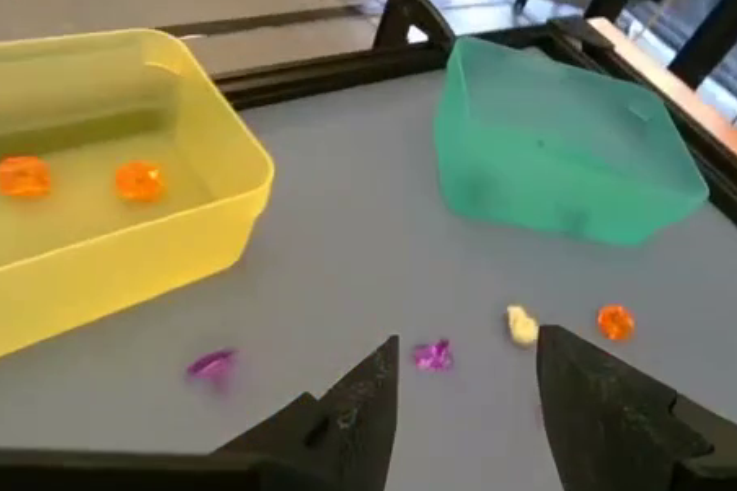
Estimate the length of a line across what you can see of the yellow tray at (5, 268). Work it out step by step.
Actual size ≈ 14.2 cm
Edge pixels: (55, 39), (81, 323)
Size in pixels = √((81 - 55)² + (323 - 39)²) = 285 px
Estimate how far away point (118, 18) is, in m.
1.660
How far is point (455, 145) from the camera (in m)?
0.354
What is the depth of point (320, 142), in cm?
37.2
